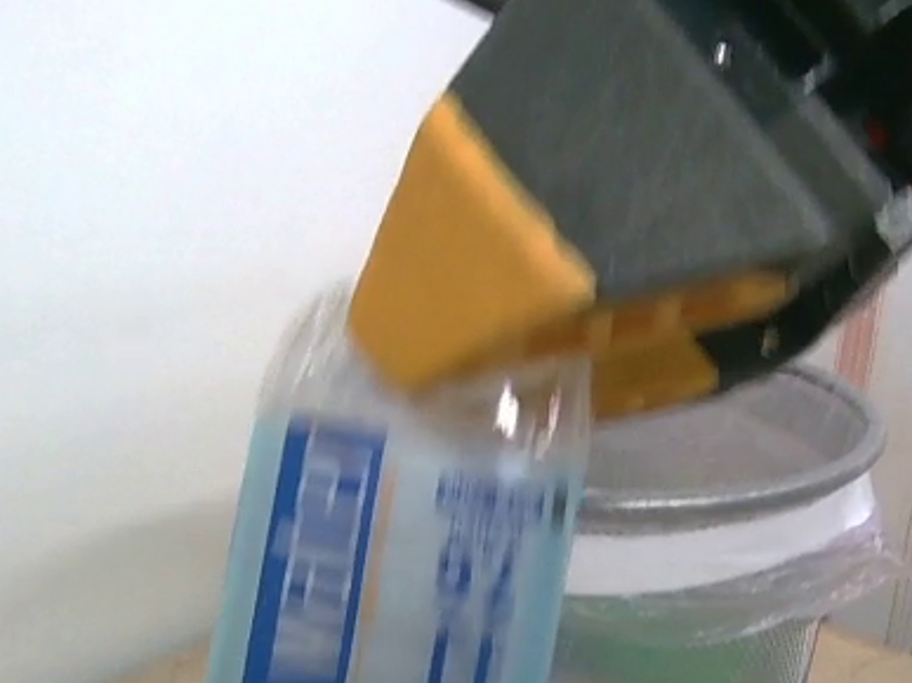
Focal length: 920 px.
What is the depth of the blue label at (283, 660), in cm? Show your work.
True size ≈ 1.6 cm
Opposite edges: (248, 655), (350, 672)
Size in the image = √((350 - 248)² + (672 - 655)²) = 103 px
Distance from the camera = focal length · true size / size in the image = 920 · 1.6 / 103 = 14.3 cm
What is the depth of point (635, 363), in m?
0.199
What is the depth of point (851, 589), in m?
0.358
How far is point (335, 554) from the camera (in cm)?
14.1
